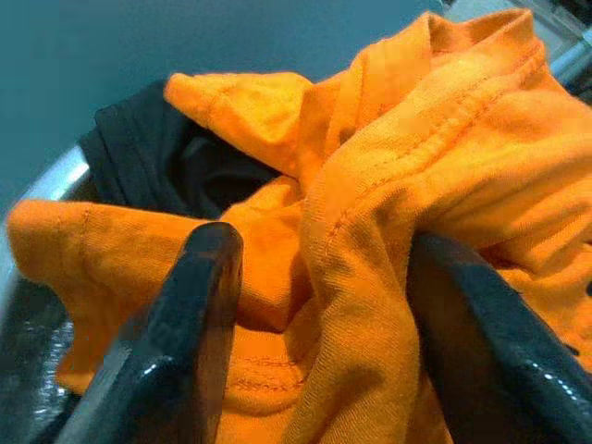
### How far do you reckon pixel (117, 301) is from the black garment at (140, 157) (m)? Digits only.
0.089

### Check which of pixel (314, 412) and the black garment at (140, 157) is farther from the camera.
black garment at (140, 157)

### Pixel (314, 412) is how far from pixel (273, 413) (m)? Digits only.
0.023

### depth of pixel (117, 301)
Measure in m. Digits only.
0.103

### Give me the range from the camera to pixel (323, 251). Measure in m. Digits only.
0.080

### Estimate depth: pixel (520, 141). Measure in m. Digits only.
0.104

